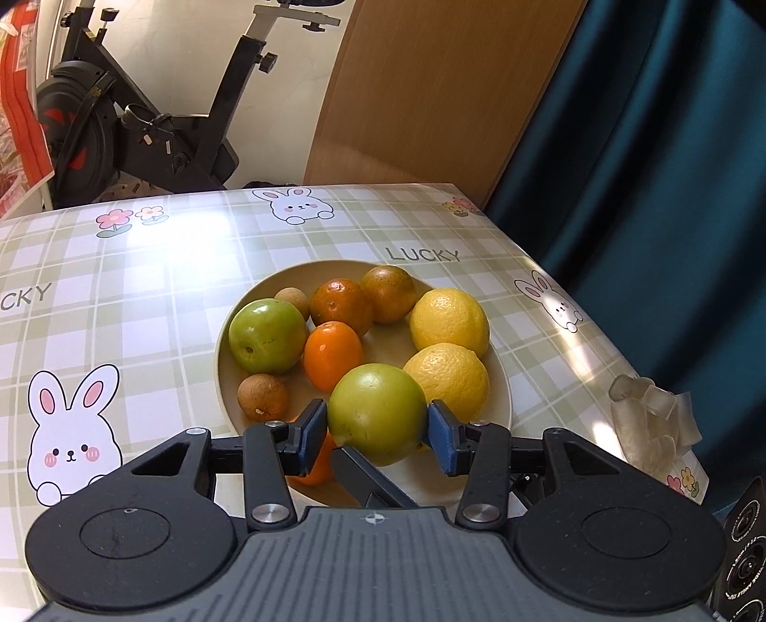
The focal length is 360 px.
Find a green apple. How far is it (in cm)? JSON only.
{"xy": [267, 331], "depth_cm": 19.5}
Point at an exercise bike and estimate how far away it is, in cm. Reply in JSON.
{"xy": [102, 128], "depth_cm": 67.8}
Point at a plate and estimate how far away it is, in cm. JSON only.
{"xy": [419, 476], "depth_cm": 18.8}
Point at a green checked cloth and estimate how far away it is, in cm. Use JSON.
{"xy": [134, 286], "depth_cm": 23.5}
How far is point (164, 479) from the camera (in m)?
0.066
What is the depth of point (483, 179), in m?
0.566
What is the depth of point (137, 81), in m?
0.825
